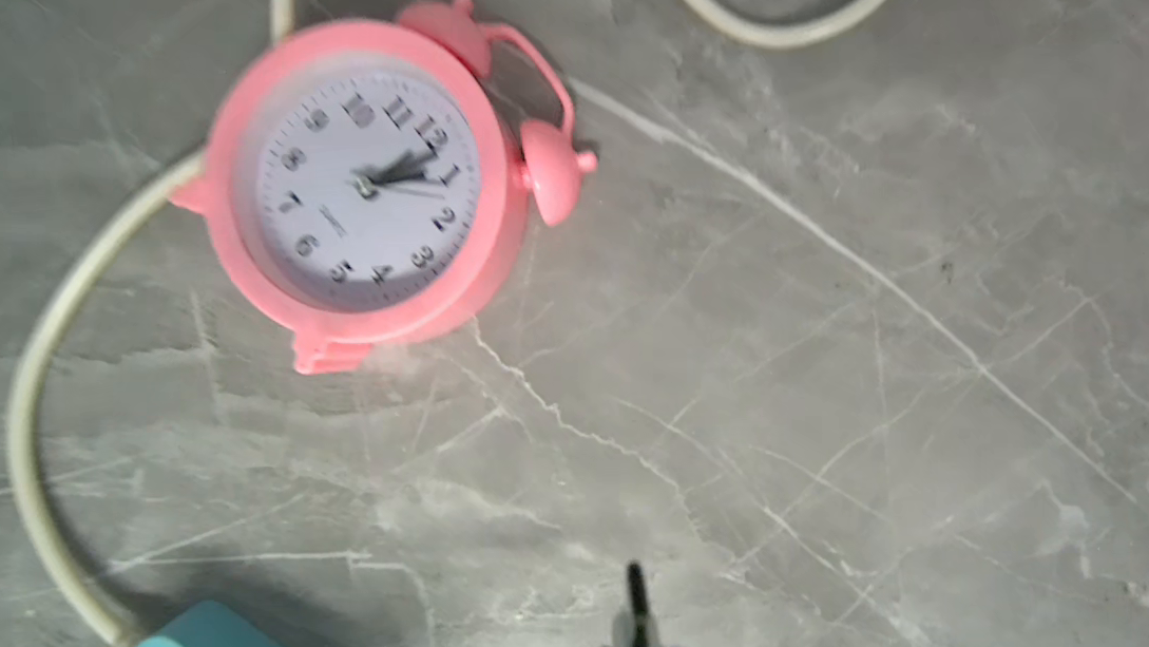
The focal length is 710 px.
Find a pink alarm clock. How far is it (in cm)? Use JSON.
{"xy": [364, 189], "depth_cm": 23.8}
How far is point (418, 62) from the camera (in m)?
0.234
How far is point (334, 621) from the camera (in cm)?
26.4
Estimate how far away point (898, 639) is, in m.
0.265
